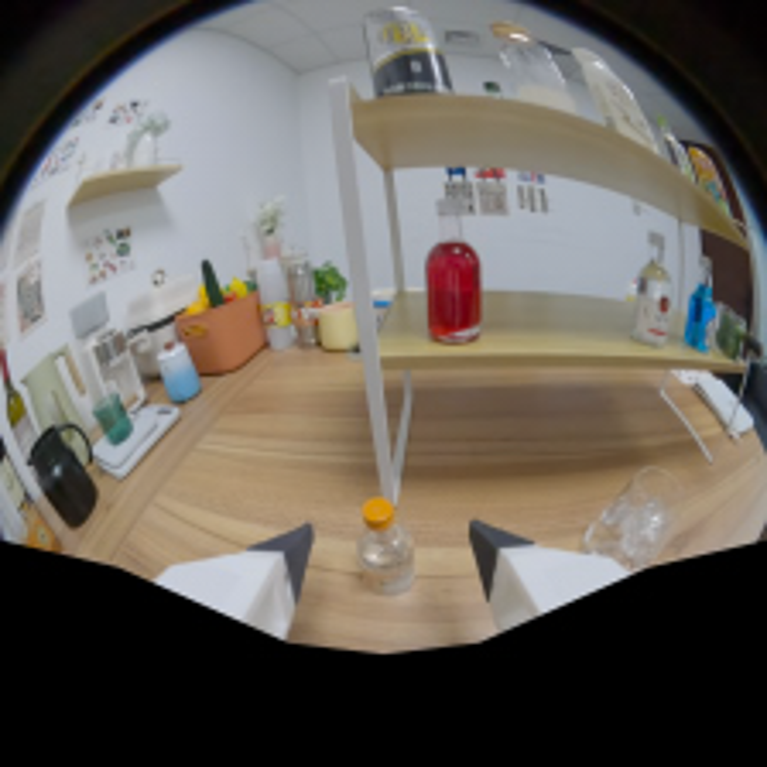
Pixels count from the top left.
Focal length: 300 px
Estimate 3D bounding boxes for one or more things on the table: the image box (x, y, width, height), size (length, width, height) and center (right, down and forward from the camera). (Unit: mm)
1. clear bottle with orange cap: [356, 496, 58, 100]; [35, 25, 99]; [2, 119, 176] mm

